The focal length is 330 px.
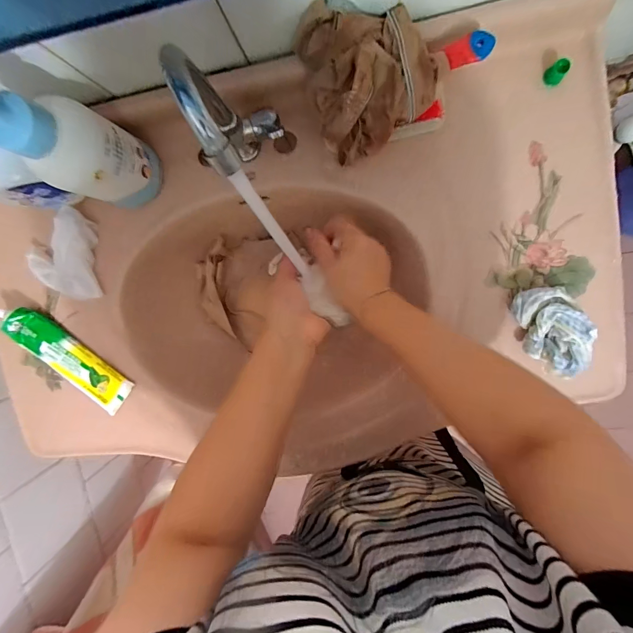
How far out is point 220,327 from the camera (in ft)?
1.67

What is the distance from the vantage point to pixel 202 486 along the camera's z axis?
11.43 inches

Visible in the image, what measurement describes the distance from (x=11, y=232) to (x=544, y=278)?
2.356ft

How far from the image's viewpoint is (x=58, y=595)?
58.4cm

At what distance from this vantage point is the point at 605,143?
13.88 inches

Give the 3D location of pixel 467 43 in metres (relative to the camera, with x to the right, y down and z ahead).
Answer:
(0.136, -0.247, 0.302)

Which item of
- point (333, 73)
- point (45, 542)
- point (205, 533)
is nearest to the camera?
point (205, 533)

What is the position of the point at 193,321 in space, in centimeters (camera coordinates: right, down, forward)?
(-18.0, 0.7, 49.0)

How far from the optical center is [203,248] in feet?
1.57

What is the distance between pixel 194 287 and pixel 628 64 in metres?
0.70

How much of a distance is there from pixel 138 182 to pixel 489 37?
0.38 meters

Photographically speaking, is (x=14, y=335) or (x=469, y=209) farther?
(x=14, y=335)

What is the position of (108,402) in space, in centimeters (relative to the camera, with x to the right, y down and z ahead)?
(-28.3, 11.7, 45.4)

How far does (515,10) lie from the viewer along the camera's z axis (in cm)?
34.7

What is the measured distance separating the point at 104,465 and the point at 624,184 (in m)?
1.47

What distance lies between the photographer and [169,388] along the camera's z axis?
47.1 cm

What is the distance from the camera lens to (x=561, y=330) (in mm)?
352

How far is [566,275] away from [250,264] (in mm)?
414

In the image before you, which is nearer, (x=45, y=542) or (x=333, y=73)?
(x=333, y=73)

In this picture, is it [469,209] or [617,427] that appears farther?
[617,427]

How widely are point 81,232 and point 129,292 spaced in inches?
3.56

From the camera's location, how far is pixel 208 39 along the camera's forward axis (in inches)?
11.94

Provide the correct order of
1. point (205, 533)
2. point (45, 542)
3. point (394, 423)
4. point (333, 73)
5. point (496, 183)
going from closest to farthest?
point (205, 533) < point (333, 73) < point (496, 183) < point (394, 423) < point (45, 542)
